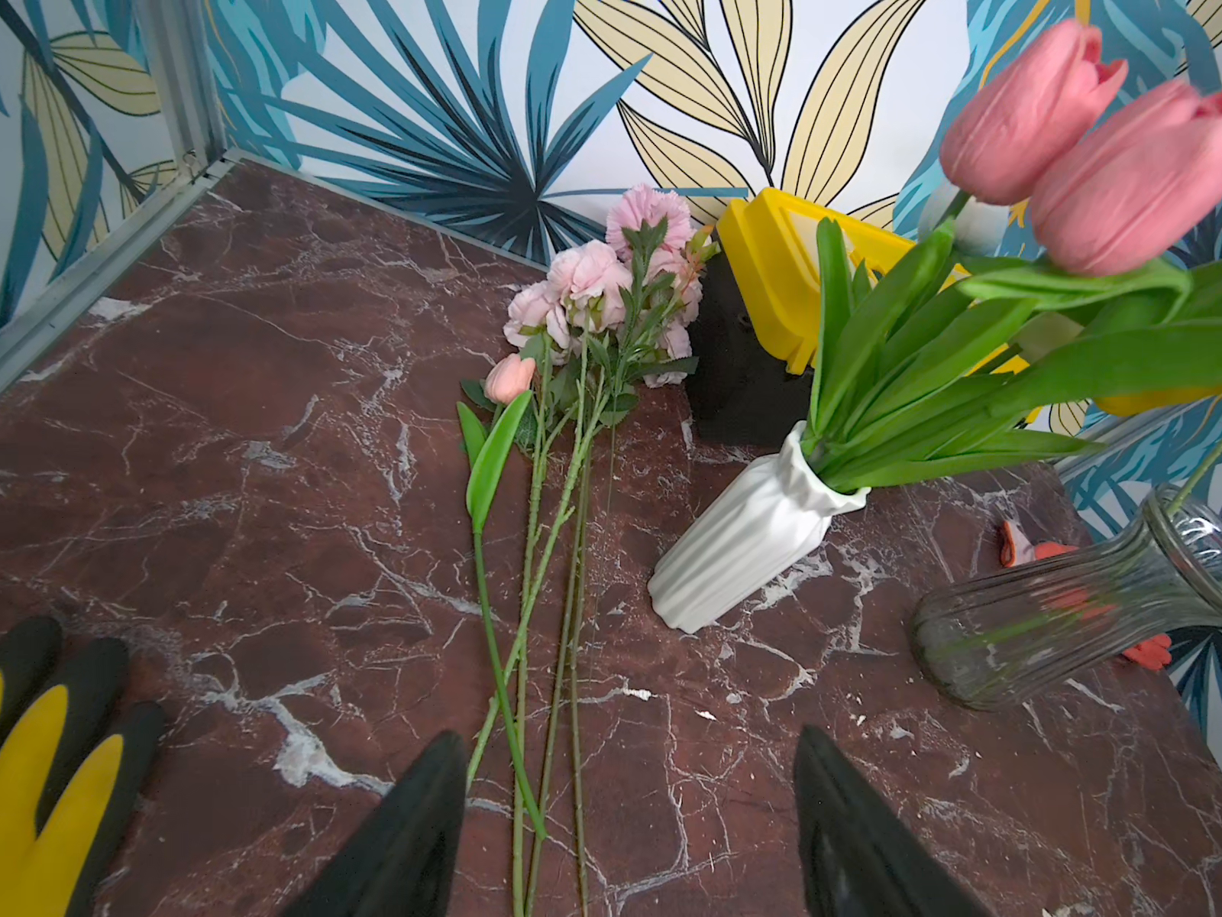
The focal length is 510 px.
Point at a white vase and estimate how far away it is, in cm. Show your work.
Pixel: (763, 523)
Opposite edges: (717, 497), (780, 572)
Apparent span = sqrt((780 - 717)**2 + (572 - 497)**2) = 98 px
Real span ~ 5.8 cm
Depth = focal length * real span / apparent span = 510 * 5.8 / 98 = 30.2 cm
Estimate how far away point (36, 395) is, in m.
0.315
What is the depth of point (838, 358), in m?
0.251
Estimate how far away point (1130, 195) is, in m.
0.142
